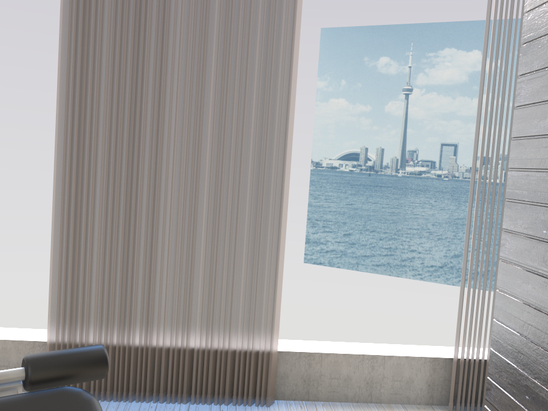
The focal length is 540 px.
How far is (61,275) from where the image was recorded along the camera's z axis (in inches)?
102

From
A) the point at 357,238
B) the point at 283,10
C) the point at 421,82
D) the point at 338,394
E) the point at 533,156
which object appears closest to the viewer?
the point at 533,156

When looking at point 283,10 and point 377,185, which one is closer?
point 283,10

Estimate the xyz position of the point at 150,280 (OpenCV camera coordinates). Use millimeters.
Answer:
(-602, 367, 2636)

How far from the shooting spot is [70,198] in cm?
256

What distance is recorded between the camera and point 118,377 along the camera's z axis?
8.71 feet

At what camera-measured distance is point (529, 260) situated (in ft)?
6.69

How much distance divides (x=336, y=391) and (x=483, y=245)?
3.50ft

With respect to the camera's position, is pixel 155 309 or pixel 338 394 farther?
pixel 338 394

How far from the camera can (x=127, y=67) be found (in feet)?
8.33

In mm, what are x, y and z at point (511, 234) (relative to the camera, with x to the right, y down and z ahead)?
(961, 119, 2177)

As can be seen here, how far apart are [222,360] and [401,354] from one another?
3.10ft

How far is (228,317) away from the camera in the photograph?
8.80 ft

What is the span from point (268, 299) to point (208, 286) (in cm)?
30

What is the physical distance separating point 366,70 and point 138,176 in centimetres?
3121

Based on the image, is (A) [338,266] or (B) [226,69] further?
(A) [338,266]

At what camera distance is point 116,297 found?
263cm

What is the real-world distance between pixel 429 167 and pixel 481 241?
496 cm

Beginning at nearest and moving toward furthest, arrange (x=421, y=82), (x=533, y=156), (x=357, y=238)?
(x=533, y=156) < (x=421, y=82) < (x=357, y=238)

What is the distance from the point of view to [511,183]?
2.21 m

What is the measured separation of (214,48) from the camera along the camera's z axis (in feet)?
8.37

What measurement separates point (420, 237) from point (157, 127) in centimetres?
3004

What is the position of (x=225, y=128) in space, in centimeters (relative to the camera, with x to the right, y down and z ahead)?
(-23, -37, 259)
